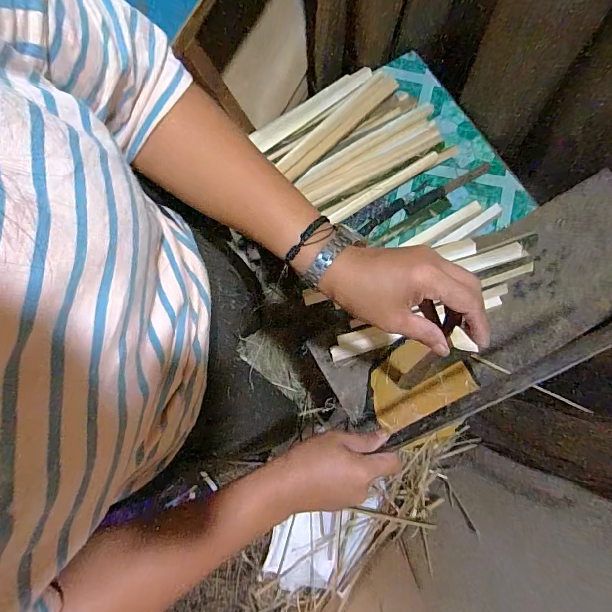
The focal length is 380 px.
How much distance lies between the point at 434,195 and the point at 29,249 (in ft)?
2.05

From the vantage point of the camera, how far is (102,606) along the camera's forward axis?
0.925 ft

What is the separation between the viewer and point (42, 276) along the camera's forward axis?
179 millimetres

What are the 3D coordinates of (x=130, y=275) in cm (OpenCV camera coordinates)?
(-10.8, -1.9, 23.1)

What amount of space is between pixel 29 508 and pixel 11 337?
0.08m

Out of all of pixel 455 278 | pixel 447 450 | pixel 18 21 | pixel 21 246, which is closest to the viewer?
pixel 21 246

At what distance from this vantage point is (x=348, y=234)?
32.2 cm

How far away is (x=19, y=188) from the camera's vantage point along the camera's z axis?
0.546 feet

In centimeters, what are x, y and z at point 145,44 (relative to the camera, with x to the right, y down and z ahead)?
(-11.4, -18.6, 26.8)

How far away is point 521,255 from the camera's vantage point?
1.976 feet

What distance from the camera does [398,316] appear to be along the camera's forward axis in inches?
11.58

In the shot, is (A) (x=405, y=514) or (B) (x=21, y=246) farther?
(A) (x=405, y=514)

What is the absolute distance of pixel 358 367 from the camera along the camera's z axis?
1.954ft

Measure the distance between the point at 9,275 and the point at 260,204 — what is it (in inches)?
7.29

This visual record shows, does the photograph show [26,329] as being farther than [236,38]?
No

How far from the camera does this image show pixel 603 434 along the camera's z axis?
54.6 centimetres

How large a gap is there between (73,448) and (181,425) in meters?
0.13

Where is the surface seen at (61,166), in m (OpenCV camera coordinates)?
(-0.120, -0.068, 0.185)

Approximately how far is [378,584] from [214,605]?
50.3 centimetres

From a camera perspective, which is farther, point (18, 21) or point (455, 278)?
point (455, 278)

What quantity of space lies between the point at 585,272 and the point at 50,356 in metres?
0.75

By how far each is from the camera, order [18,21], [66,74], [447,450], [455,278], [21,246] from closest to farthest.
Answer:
[21,246] → [18,21] → [66,74] → [455,278] → [447,450]

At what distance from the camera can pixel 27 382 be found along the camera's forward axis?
179mm
